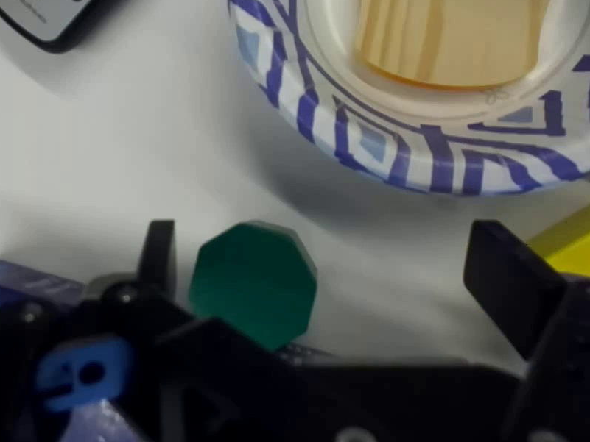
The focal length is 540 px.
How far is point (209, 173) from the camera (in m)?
0.210
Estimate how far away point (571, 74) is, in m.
0.184
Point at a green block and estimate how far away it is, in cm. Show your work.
Pixel: (257, 284)
Edge pixels: (194, 266), (315, 298)
Apparent size = sqrt((315 - 194)**2 + (298 - 266)**2) = 125 px
Actual size ~ 3.9 cm
Distance from the camera = focal length * actual size / apparent size = 540 * 3.9 / 125 = 16.8 cm
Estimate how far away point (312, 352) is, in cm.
19.4
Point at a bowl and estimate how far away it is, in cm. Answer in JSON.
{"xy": [434, 166], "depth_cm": 16.1}
